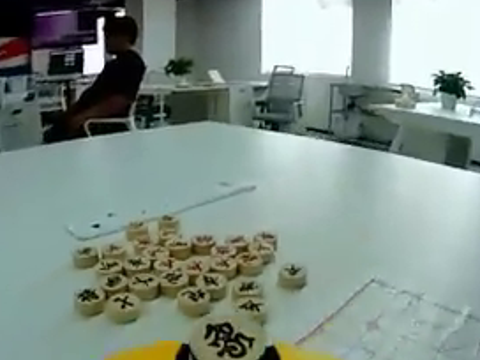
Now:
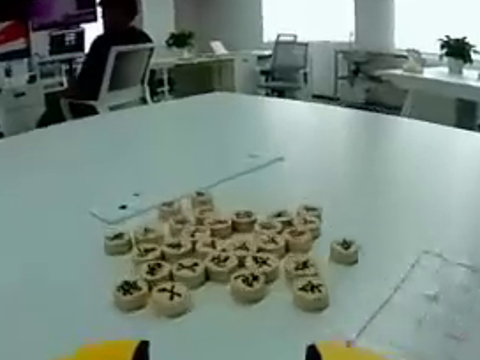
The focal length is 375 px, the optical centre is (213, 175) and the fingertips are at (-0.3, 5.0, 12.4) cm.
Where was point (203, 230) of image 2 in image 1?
[163, 250]
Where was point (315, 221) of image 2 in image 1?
[269, 247]
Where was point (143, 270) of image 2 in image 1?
[103, 282]
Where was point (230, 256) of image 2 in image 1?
[182, 275]
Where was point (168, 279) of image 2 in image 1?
[124, 290]
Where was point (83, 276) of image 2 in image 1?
[50, 285]
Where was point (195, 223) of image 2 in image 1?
[156, 243]
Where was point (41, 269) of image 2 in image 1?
[15, 276]
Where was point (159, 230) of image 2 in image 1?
[124, 248]
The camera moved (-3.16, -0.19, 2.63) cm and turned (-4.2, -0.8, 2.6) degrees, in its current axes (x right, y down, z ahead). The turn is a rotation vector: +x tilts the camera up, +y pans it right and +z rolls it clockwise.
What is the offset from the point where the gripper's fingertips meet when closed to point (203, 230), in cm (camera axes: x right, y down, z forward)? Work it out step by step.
In image 1: (163, 250)
Lens distortion: small
Without the rotation = (163, 250) rotated by (4.2, 0.8, -2.6) degrees = (172, 224)
Shift in x = 172 - 203 = -31 px
Pixels from centre = 172 - 213 = -41 px
Depth = (focal length * move right - pixels from centre * move ahead) / shift = (375 * (-3.16) - (-41) * 2.63) / (-31) = (-1185 - (-107.83)) / (-31) = -1077.17 / (-31) = 34.7 cm
Right of the camera = (x - centre x) * depth / focal length = (203 - 213) * 34.7 / 375 = -0.9 cm
Down from the camera = (y - centre y) * depth / focal length = (230 - 175) * 34.7 / 375 = 5.1 cm
From the fingertips = (right, down, depth) - fingertips = (-0.9, 5.1, 34.7) - (-0.3, 5.0, 12.4) = (-0.6, 0.1, 22.3) cm
Is that point where the fingertips would close? no
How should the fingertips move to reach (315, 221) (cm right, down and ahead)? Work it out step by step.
In image 1: (269, 247)
Lens distortion: small
Without the rotation = (269, 247) rotated by (4.2, 0.8, -2.6) degrees = (276, 216)
Shift in x = 276 - 315 = -39 px
Pixels from centre = 276 - 213 = 63 px
Depth = (focal length * move right - pixels from centre * move ahead) / shift = (375 * (-3.16) - 63 * 2.63) / (-39) = (-1185 - 165.69) / (-39) = -1350.69 / (-39) = 34.6 cm
Right of the camera: about 9.6 cm
Down from the camera: about 4.3 cm
From the fingertips = (right, down, depth) - fingertips = (9.6, 4.3, 34.6) - (-0.3, 5.0, 12.4) = (9.9, -0.7, 22.2) cm
Is that point where the fingertips would close? no
